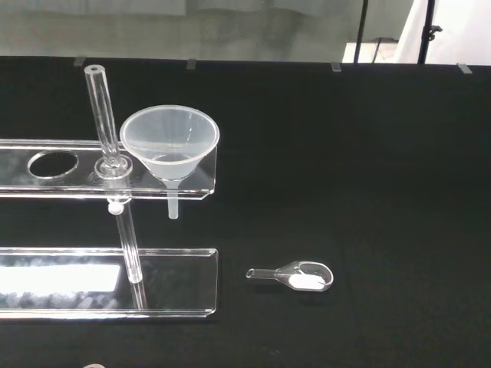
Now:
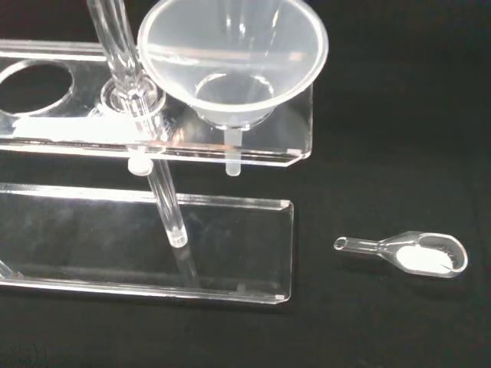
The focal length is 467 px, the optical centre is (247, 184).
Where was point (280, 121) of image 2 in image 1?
[197, 176]
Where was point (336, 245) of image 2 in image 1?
[247, 275]
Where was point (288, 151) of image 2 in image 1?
[201, 190]
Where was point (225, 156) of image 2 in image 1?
[167, 194]
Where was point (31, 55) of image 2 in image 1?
[50, 148]
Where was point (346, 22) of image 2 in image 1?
[255, 135]
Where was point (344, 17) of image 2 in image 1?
[254, 131]
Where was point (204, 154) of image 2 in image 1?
[155, 194]
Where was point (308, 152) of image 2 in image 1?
[212, 189]
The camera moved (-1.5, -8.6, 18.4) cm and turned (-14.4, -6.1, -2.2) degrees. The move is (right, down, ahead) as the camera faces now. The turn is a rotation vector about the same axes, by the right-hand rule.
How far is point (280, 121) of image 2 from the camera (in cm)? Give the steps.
Match in image 1: (197, 176)
Lens distortion: small
Corrected for the turn = (197, 176) rotated by (14.4, 6.1, 2.2) degrees = (249, 55)
Shift in y = 55 - 121 = -66 px
Pixels from centre = 55 - 184 = -129 px
Depth = (focal length * move down - pixels from centre * move ahead) / shift = (467 * (-8.6) - (-129) * 18.4) / (-66) = (-4016.2 - (-2373.6)) / (-66) = -1642.6 / (-66) = 24.9 cm
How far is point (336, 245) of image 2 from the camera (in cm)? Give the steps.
Match in image 1: (247, 275)
Lens distortion: small
Corrected for the turn = (247, 275) rotated by (14.4, 6.1, 2.2) degrees = (296, 157)
Shift in y = 157 - 245 = -88 px
Pixels from centre = 157 - 184 = -27 px
Depth = (focal length * move down - pixels from centre * move ahead) / shift = (467 * (-8.6) - (-27) * 18.4) / (-88) = (-4016.2 - (-496.8)) / (-88) = -3519.4 / (-88) = 40.0 cm
